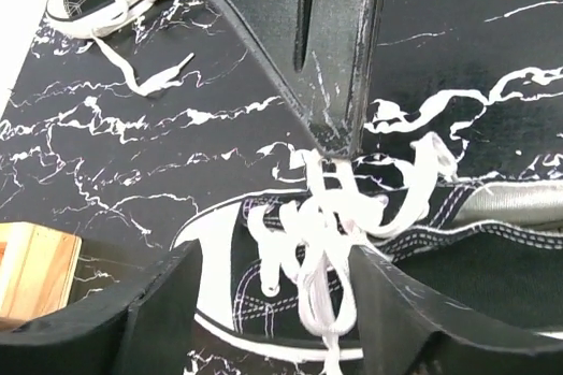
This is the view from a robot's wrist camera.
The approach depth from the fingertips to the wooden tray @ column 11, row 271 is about 7.8 centimetres.
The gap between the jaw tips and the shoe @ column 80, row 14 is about 41.7 centimetres.
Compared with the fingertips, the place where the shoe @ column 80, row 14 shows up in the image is higher.
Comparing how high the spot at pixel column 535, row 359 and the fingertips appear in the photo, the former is lower.
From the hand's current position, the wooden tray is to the left.
